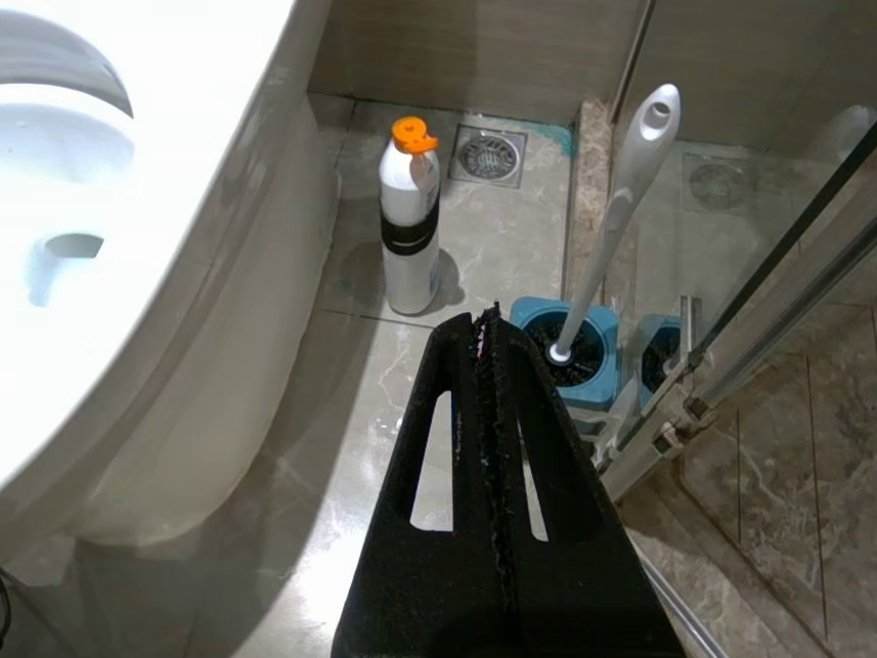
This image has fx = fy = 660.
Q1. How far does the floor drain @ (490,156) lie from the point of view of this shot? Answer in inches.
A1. 35.6 inches

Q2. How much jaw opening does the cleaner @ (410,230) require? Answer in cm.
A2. 5.9 centimeters

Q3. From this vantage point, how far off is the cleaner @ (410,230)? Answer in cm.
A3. 65.0 centimeters

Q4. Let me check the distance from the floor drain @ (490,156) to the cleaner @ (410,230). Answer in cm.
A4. 32.0 centimeters

